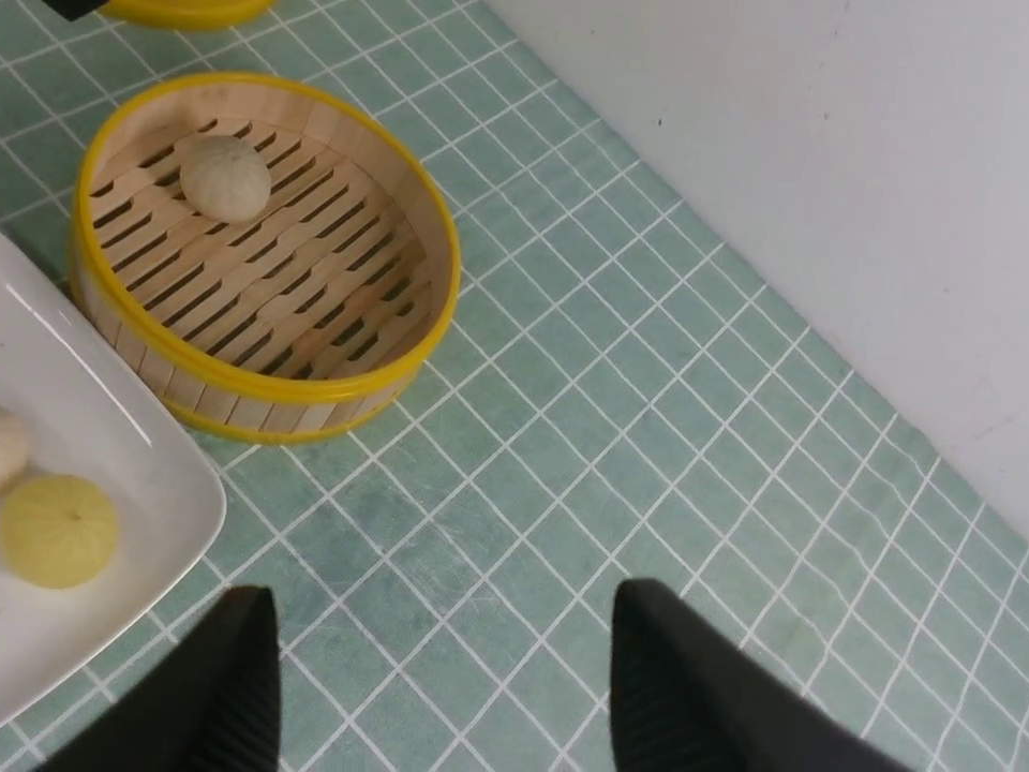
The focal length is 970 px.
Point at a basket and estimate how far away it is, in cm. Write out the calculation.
Pixel: (271, 317)
Endpoints: (128, 104), (394, 396)
Apparent size = sqrt((394 - 128)^2 + (396 - 104)^2) = 395 px
Real size: about 22.7 cm
Depth = focal length * real size / apparent size = 970 * 22.7 / 395 = 55.7 cm
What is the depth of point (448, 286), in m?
0.59
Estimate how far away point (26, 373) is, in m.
0.52
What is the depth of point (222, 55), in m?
0.70
